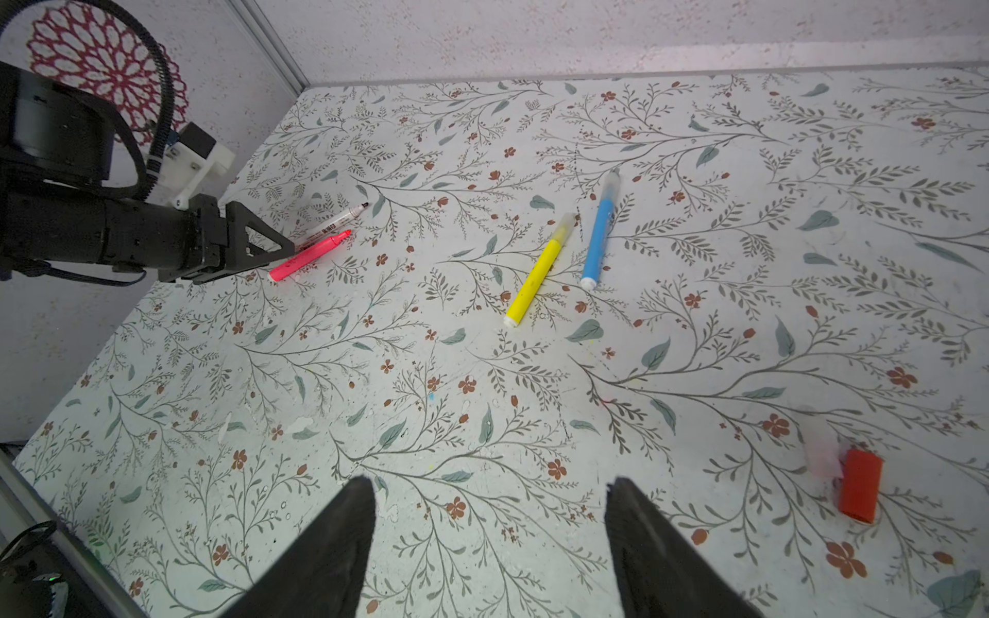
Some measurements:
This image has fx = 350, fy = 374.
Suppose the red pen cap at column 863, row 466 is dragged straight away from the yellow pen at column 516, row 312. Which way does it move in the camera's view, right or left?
right
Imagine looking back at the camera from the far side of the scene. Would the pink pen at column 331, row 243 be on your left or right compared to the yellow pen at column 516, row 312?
right
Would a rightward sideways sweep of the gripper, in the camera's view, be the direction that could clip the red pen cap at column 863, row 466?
yes
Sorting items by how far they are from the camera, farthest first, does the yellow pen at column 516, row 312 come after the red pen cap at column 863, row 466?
no
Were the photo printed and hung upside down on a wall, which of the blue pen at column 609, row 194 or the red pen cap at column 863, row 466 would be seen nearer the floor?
the blue pen
